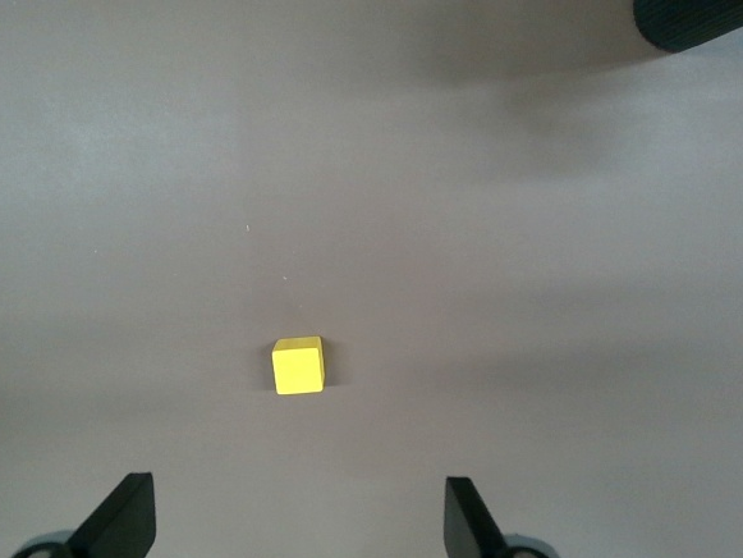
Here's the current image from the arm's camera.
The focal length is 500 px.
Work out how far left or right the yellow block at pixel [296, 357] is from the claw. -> Around 2.8 cm left.
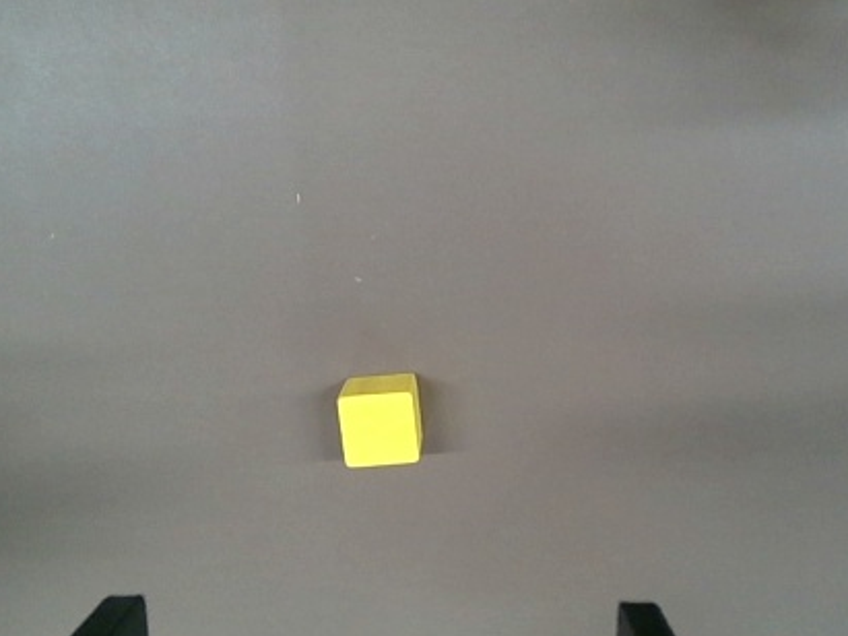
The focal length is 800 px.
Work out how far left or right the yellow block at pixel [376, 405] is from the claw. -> Around 2.8 cm left.
